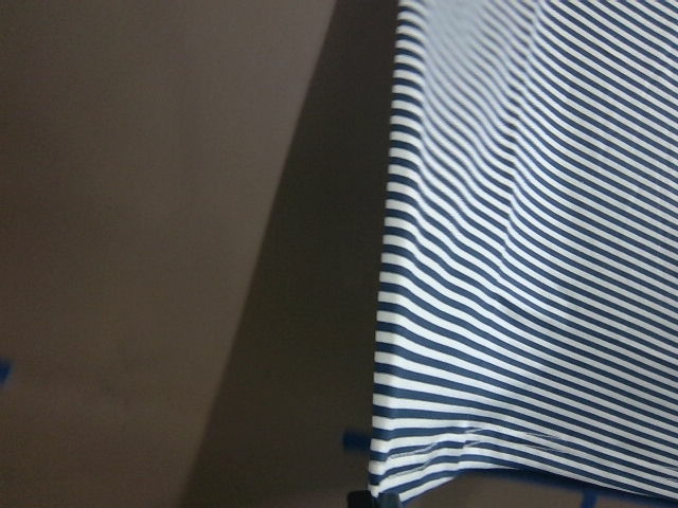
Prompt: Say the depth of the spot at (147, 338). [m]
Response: 0.216 m

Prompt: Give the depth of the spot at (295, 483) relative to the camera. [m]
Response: 0.237 m

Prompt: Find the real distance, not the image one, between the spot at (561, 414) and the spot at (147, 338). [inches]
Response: 8.2 in

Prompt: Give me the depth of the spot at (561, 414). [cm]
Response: 25.7 cm

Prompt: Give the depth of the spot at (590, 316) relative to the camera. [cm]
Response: 26.5 cm

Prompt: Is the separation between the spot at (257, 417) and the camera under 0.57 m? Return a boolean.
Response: true

